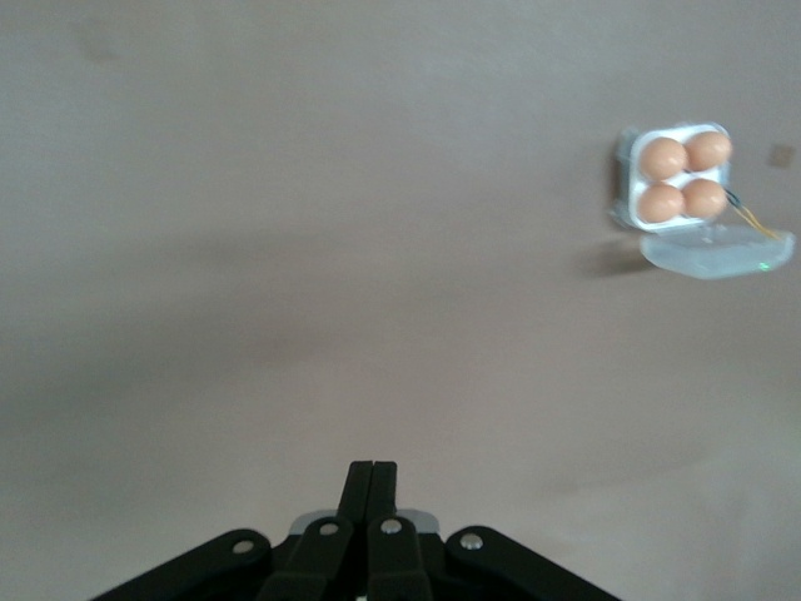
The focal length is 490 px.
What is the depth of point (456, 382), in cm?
56.6
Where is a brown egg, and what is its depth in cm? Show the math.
Location: (660, 203)
Edge pixels: (660, 183), (660, 222)
Size in the image = 222 - 183 = 39 px
Physical size ≈ 3.8 cm
Depth = focal length × physical size / size in the image = 490 × 3.8 / 39 = 47.7 cm
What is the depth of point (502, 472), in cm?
61.8
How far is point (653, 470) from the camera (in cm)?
65.3
